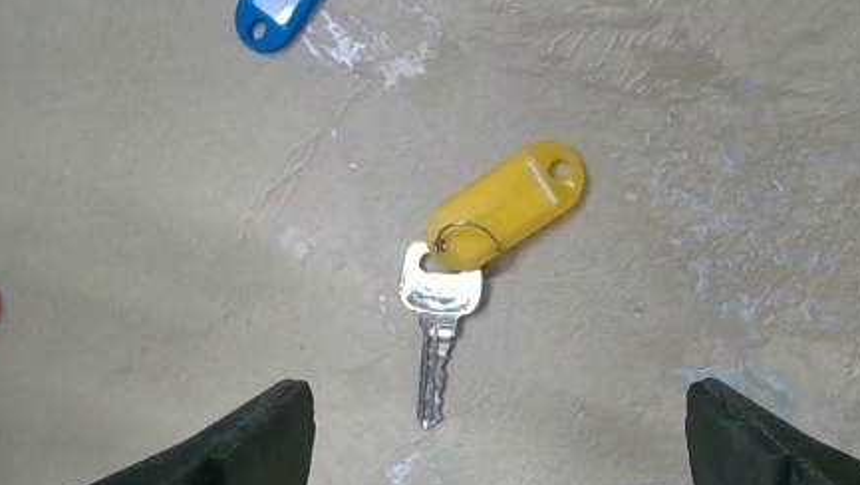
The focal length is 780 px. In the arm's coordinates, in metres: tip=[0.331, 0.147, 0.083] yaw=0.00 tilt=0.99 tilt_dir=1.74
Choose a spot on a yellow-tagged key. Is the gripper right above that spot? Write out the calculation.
Yellow-tagged key: pixel (533, 187)
Where the gripper would land: (564, 387)
Error right in the image ≈ -0.006 m
Error up in the image ≈ 0.056 m
Image right, in the arm's axes = (cos(yaw), sin(yaw)) = (cos(0.00), sin(0.00)) = (1.000, 0.000)
Image up, in the arm's axes = (-sin(yaw), cos(yaw)) = (0.000, 1.000)
Move = error right * image right + error up * image up = -0.006 * (1.000, 0.000) + 0.056 * (0.000, 1.000) = (-0.006, 0.056) m
Goal = tip + move = (0.331, 0.147) + (-0.006, 0.056) = (0.325, 0.203) m
Length of the move = sqrt((-0.006)^2 + 0.056^2) = 0.056 m
Lined up (within 0.02 m)? 0.056 >= 0.02, so no
